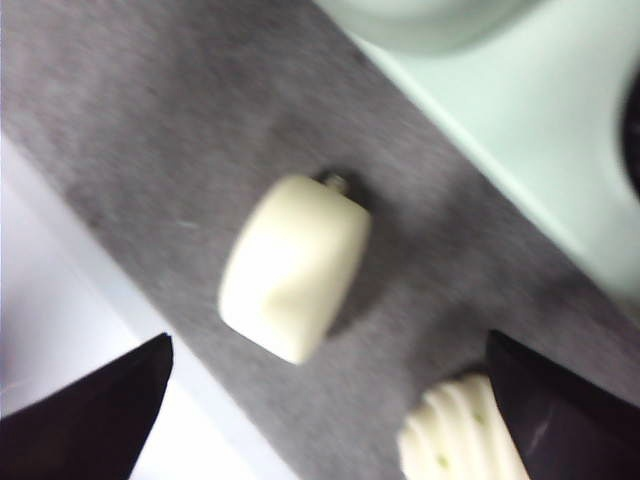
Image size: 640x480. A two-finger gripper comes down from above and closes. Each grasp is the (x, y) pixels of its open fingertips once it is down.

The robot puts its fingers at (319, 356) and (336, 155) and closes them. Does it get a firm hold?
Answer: Yes

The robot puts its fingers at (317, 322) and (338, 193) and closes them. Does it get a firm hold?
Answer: No

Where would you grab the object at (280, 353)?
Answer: [[246, 222], [383, 297]]

